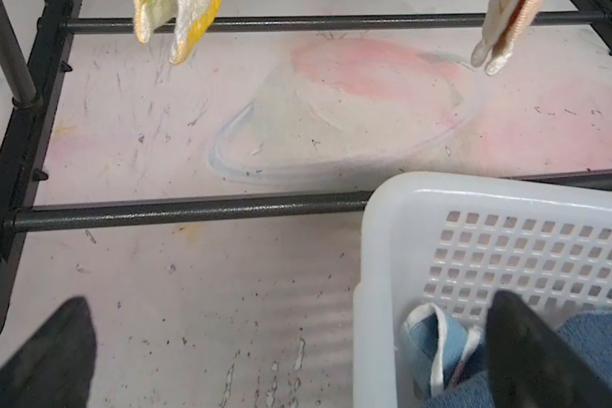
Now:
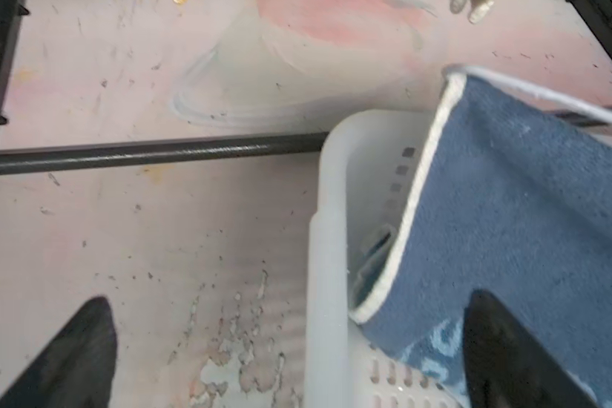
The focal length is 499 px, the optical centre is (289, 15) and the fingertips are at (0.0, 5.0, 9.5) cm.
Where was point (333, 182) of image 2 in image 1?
[376, 250]
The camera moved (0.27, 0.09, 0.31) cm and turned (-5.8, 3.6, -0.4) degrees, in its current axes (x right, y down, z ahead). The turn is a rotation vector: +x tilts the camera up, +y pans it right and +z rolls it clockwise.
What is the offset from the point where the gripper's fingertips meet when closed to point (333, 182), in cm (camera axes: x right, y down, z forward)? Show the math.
In image 1: (376, 250)
Lens distortion: small
Without the rotation = (376, 250) rotated by (5.8, -3.6, 0.4) degrees = (340, 190)
Disparity in y = 190 - 182 = 8 px, too small to triangulate
Depth ~ 24.3 cm
Right of the camera ~ 2.1 cm
Down from the camera ~ 7.6 cm
From the fingertips = (right, down, depth) - fingertips = (2.1, 7.6, 24.3) - (0.0, 5.0, 9.5) = (2.1, 2.6, 14.8) cm
Between the fingers? no
